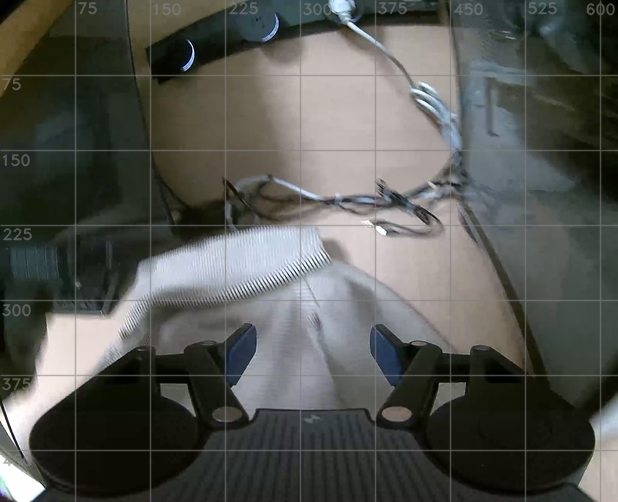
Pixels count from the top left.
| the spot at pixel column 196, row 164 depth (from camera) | 18.7 inches |
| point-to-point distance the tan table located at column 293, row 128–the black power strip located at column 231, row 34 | 7.6 inches |
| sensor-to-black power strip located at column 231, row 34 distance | 13.9 inches |
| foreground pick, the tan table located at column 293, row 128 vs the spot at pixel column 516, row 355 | the spot at pixel column 516, row 355 |
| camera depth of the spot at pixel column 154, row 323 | 11.9 inches |
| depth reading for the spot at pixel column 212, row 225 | 18.5 inches |
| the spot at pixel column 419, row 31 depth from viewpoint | 13.4 inches |
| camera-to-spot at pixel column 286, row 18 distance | 13.5 inches |
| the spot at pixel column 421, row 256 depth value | 13.0 inches |
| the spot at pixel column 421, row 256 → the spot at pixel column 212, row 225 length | 12.8 inches |
